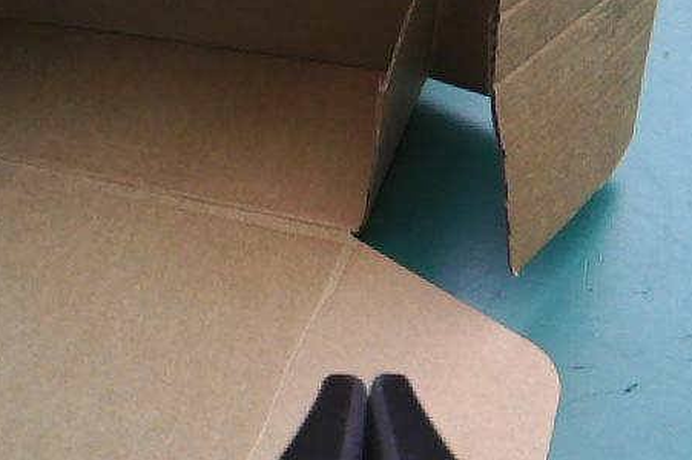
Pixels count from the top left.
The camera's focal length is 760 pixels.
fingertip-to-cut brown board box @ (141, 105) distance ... 0.31 m.
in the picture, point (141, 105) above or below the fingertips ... Above.
